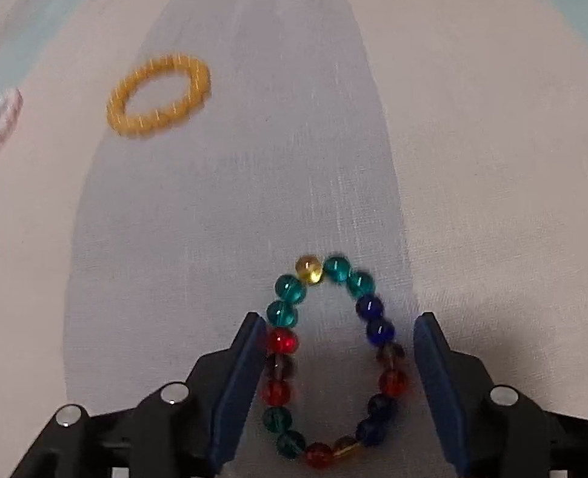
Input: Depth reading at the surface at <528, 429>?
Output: 5.8 centimetres
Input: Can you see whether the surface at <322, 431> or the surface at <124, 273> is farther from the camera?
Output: the surface at <124, 273>
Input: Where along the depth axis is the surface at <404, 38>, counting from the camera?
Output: 17.9 centimetres
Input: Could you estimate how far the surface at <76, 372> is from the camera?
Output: 13.4 centimetres
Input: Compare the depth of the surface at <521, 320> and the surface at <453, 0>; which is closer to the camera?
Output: the surface at <521, 320>
